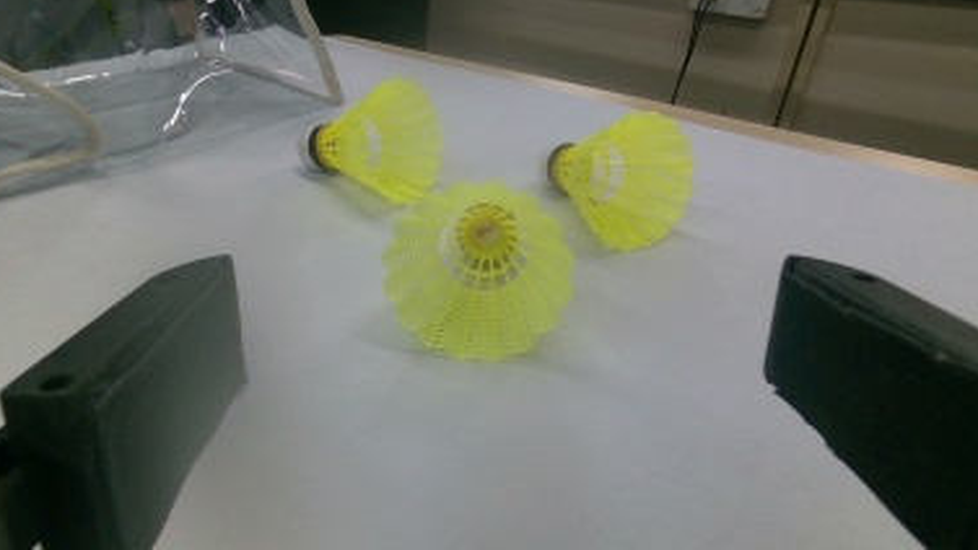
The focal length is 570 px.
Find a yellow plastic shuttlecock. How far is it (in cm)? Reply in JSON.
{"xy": [478, 258], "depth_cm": 24.2}
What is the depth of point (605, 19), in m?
1.509
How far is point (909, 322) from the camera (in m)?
0.069
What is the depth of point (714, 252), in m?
0.267
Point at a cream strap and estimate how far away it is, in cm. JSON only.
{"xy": [66, 159], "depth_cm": 31.3}
